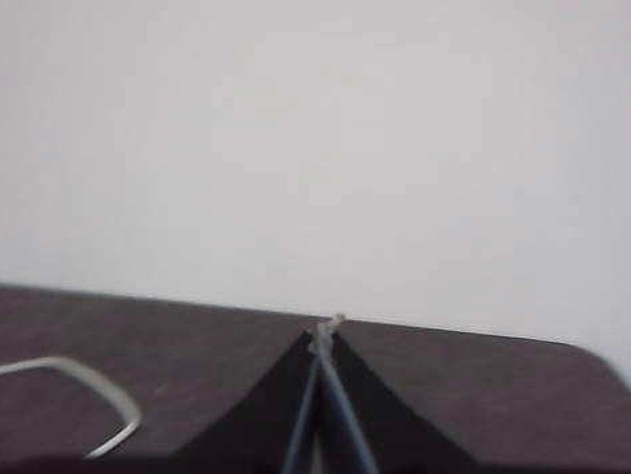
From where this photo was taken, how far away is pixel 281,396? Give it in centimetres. 9.8 cm
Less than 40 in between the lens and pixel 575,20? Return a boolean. true
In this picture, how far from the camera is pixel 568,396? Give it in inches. 28.3 in
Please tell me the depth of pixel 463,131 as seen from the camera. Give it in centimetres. 72.6 cm
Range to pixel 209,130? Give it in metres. 0.726 m
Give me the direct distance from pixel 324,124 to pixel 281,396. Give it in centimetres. 64.5 cm
